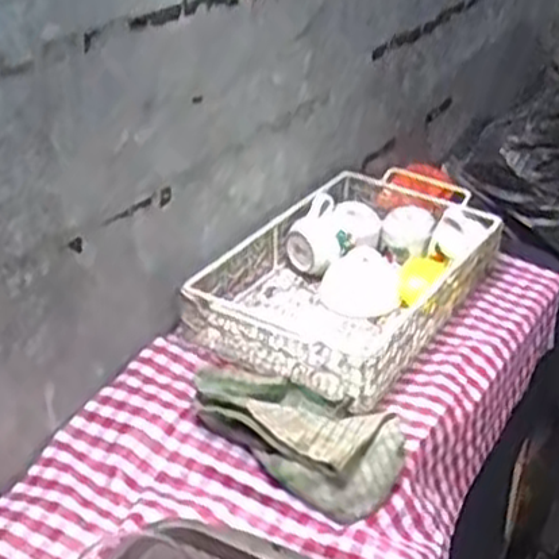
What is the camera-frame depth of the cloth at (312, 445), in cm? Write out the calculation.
Opposite edges: (195, 404), (403, 469)
Actual size across the line of sight: about 23.1 cm
Apparent size = sqrt((403 - 195)^2 + (469 - 404)^2) = 218 px
Focal length: about 940 px
Distance = focal length * actual size / apparent size = 940 * 23.1 / 218 = 99.6 cm
